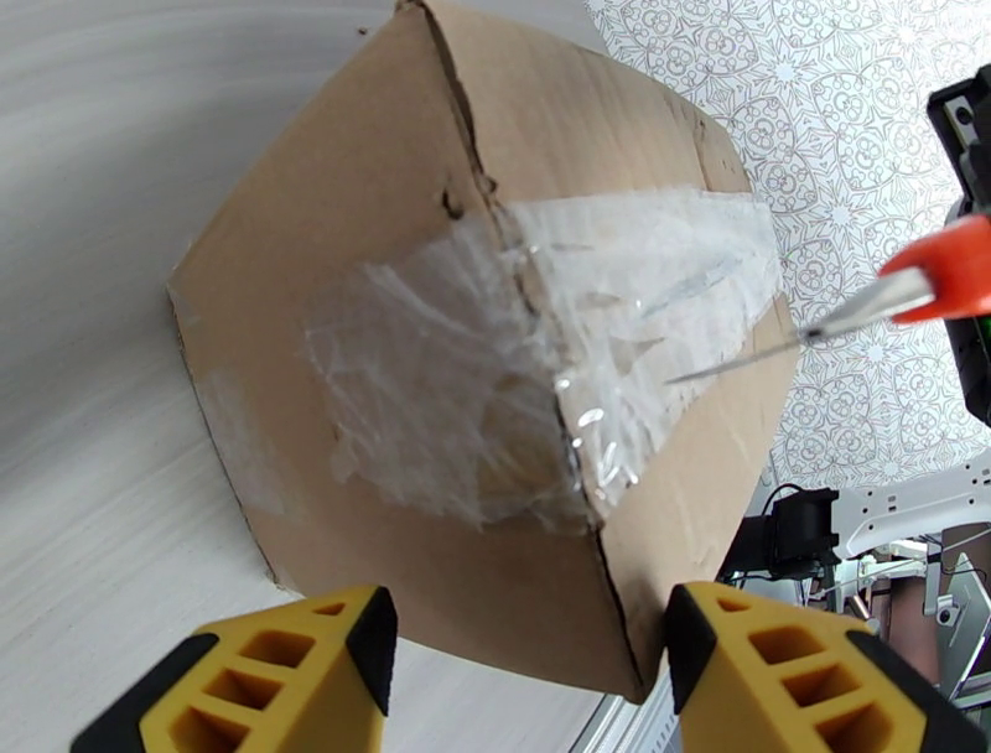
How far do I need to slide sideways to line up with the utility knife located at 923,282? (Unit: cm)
5.2 cm right, roughly.
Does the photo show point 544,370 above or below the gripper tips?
Point 544,370 appears above the gripper tips in the photo.
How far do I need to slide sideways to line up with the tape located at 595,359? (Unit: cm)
1.0 cm right, roughly.
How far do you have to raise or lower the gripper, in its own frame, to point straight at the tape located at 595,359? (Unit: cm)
It's 4.5 cm up.
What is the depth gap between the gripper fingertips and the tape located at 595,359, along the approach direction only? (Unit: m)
I'd say 0.018 m.
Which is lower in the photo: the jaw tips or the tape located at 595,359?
In the photo, the jaw tips appear lower than the tape located at 595,359.
